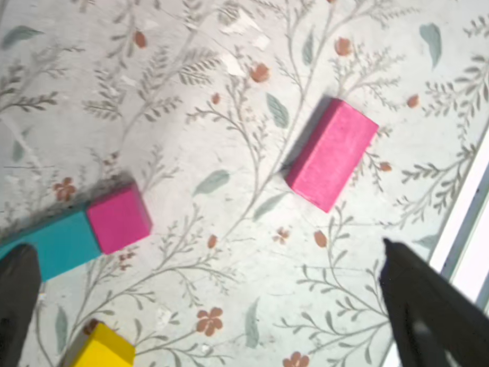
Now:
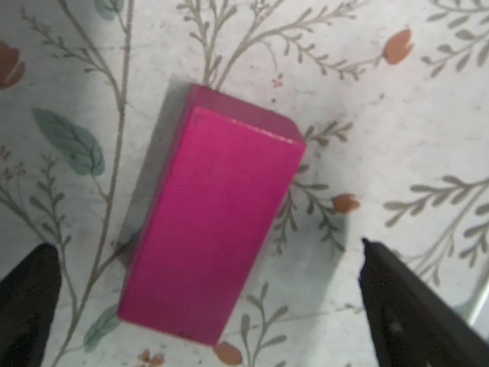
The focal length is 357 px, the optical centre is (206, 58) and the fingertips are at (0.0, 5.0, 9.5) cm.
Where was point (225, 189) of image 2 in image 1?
[340, 144]
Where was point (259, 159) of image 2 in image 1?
[355, 133]
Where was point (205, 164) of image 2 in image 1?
[334, 130]
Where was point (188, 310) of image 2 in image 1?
[318, 193]
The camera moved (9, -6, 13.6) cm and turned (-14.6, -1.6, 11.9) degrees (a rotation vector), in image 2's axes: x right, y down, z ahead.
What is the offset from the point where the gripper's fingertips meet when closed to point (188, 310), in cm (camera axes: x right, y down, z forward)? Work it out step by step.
Same point in image 1: (318, 193)
Lens distortion: small
Without the rotation = (318, 193) rotated by (14.6, 1.6, -11.9) degrees = (338, 72)
Disparity in y = 72 - 310 = -238 px
Pixels from centre = 72 - 58 = 14 px
Depth = (focal length × move down - pixels from centre × move ahead) / disparity = (357 × (-6) - 14 × 13.6) / (-238) = (-2142 - 190.4) / (-238) = -2332.4 / (-238) = 9.8 cm
Right of the camera ≈ -0.5 cm
Down from the camera ≈ 6.5 cm
From the fingertips = (right, down, depth) - fingertips = (-0.5, 6.5, 9.8) - (0.0, 5.0, 9.5) = (-0.5, 1.5, 0.3) cm
If I closed now, would that point be between the fingertips? maybe
